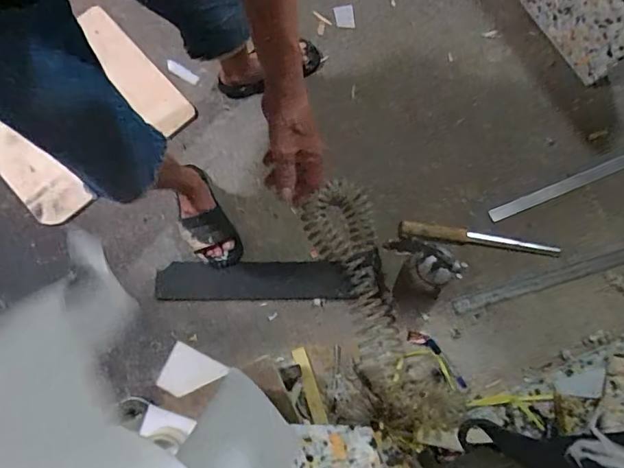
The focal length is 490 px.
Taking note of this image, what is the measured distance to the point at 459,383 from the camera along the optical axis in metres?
1.139

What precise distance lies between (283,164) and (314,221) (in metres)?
0.644

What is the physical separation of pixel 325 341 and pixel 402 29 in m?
0.868

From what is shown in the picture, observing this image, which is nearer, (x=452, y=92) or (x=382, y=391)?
(x=382, y=391)

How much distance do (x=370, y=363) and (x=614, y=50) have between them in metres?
0.930

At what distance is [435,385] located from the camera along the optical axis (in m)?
1.107

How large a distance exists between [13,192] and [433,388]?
3.699 ft

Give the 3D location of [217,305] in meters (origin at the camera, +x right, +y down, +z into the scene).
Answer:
(-0.227, 0.171, 1.161)

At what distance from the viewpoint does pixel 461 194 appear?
1.218 metres

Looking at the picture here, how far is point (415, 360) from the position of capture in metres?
1.134

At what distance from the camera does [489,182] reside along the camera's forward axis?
1.233 m

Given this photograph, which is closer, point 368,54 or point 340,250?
point 340,250

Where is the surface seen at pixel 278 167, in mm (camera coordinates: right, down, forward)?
(-38, -77, 561)

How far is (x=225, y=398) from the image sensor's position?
687 millimetres

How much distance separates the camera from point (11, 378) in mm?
352

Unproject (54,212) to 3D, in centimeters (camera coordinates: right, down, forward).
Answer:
(-63.7, -5.3, 120.0)

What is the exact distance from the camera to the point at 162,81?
4.174ft

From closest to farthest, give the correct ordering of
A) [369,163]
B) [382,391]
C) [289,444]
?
[289,444]
[382,391]
[369,163]

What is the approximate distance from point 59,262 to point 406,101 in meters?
0.976

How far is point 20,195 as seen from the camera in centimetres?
119.7

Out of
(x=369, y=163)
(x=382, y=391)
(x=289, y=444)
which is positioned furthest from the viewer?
(x=369, y=163)

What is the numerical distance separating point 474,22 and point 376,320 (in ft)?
2.832
